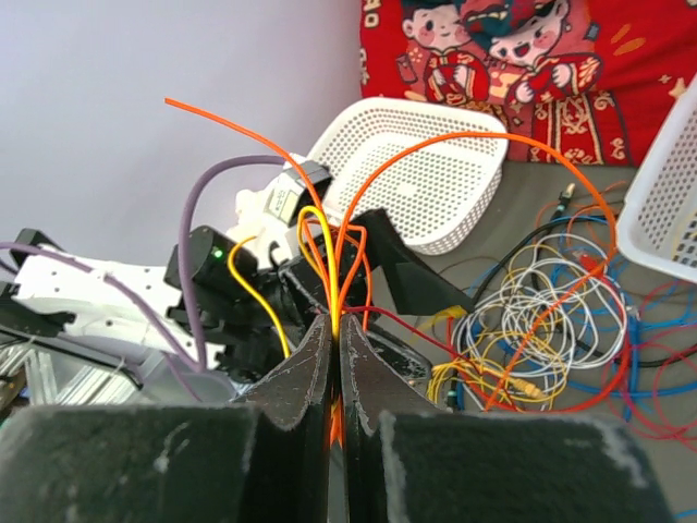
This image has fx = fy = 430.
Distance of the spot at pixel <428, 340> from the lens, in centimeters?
approx. 59.7 centimeters

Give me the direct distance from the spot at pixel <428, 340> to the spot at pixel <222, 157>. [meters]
approx. 0.506 meters

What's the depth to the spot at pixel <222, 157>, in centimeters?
approx. 79.8 centimeters

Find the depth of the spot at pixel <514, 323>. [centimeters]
approx. 56.2 centimeters

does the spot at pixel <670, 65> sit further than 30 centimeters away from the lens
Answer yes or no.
yes

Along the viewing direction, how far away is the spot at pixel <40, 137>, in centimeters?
approx. 60.8 centimeters

